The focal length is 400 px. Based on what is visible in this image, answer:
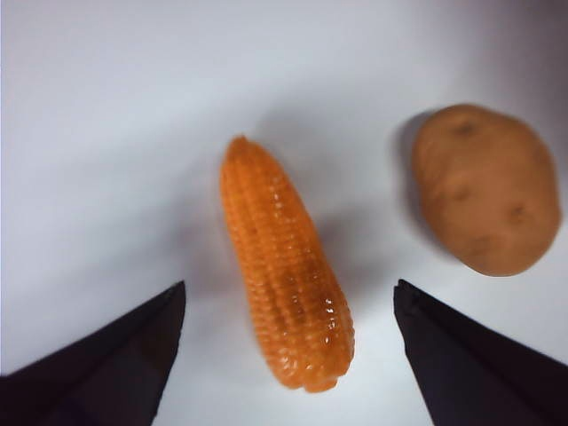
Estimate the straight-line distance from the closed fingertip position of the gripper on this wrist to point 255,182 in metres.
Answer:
0.085

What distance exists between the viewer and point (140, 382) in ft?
0.328

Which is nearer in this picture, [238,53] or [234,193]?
[234,193]

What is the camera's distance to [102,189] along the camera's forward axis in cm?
24.1

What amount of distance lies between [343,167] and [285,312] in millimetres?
100

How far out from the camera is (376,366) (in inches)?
9.20

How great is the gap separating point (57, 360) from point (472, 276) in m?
0.221

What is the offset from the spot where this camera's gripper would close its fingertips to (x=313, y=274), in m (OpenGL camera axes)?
(0.011, -0.002, -0.060)

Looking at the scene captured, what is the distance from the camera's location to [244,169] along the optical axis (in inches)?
8.18

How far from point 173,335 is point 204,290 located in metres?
0.118

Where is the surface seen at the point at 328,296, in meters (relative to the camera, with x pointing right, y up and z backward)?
(0.018, -0.040, -0.192)

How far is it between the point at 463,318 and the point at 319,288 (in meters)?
0.094

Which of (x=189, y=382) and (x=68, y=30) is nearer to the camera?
(x=189, y=382)

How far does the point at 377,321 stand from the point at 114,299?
15.3cm

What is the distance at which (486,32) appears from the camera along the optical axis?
0.253 meters

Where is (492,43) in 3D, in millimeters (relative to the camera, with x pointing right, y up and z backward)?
(125, 106, -252)

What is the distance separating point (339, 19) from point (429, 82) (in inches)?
2.73

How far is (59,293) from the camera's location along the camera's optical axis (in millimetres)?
233

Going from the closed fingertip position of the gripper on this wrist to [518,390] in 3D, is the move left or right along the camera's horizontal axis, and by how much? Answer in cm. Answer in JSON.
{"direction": "right", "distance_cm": 4.2}

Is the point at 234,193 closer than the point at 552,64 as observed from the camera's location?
Yes

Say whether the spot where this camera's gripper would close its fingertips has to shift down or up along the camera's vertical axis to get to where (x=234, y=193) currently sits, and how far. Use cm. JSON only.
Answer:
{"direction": "up", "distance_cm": 3.8}

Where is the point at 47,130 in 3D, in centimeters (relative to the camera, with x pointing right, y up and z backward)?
(-14.7, 5.1, -24.5)

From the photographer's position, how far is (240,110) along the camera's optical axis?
248mm

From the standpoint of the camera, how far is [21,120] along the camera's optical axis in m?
0.246

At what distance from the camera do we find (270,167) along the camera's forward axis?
209 millimetres
